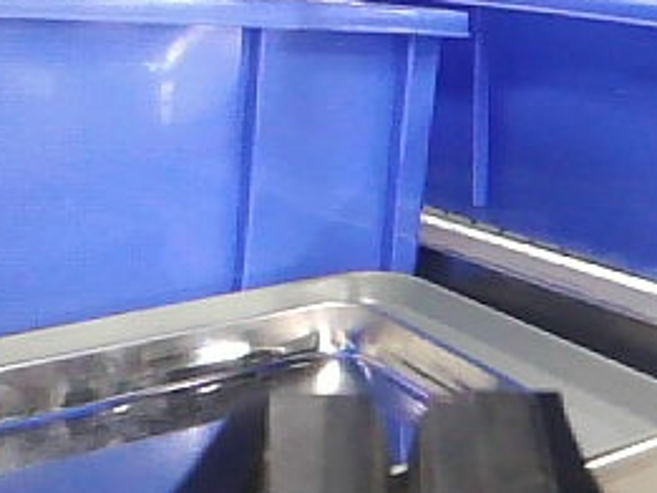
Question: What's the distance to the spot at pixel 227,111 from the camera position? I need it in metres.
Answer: 0.641 metres

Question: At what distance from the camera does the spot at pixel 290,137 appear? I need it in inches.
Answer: 26.5 inches

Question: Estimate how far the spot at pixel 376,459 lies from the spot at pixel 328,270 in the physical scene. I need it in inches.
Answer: 24.1 inches

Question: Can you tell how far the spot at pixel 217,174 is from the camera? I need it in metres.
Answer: 0.650 metres

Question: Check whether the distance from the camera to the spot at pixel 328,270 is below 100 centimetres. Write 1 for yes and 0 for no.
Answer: 1

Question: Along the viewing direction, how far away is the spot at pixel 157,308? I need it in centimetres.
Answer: 64.7 centimetres

